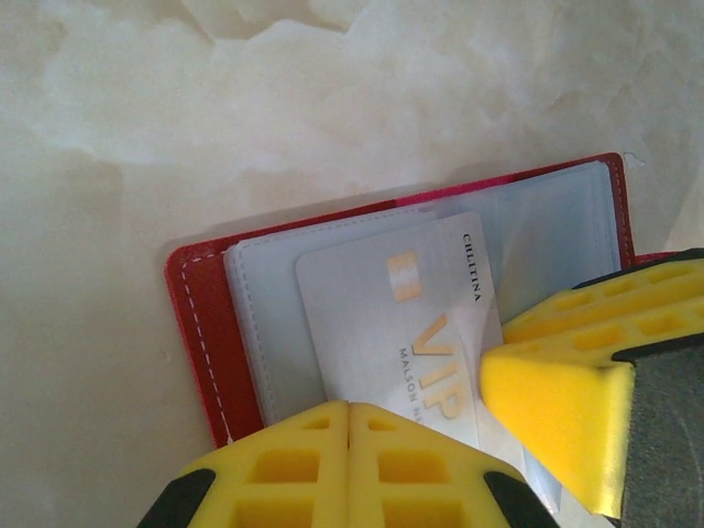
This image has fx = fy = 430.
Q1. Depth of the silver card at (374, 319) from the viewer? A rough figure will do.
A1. 10 cm

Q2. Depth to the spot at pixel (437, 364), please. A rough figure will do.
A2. 11 cm

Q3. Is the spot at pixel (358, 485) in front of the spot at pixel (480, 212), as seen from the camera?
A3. yes

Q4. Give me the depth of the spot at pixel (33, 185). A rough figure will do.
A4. 8 cm

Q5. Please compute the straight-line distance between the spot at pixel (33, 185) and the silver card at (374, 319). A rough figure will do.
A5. 7 cm

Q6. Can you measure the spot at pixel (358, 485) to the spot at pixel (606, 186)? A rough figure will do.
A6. 14 cm

